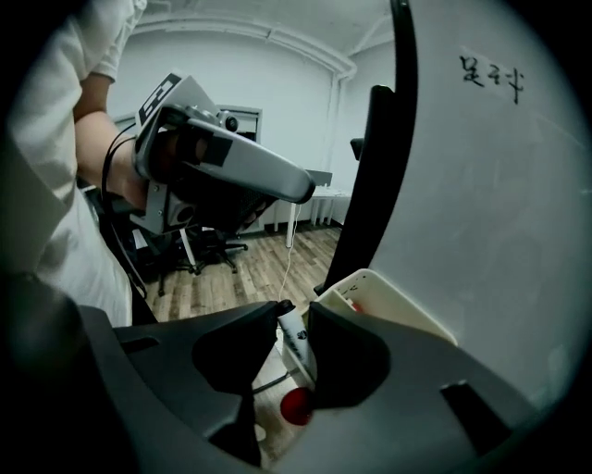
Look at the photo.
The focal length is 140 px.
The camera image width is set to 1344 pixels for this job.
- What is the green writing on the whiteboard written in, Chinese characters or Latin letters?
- Chinese characters, but the writing is black.
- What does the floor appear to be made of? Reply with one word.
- Wood
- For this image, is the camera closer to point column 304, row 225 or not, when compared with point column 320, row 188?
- No
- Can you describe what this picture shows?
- A fisheye view past dark gripper fingers shows a person in a white top holding a grey handheld device beside a whiteboard, in a room with a wood-look floor.
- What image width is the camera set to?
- The camera image width is set to 1344 pixels.
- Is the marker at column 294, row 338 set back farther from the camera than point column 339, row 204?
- No
